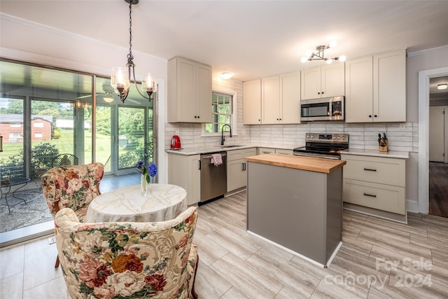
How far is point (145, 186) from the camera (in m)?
1.874
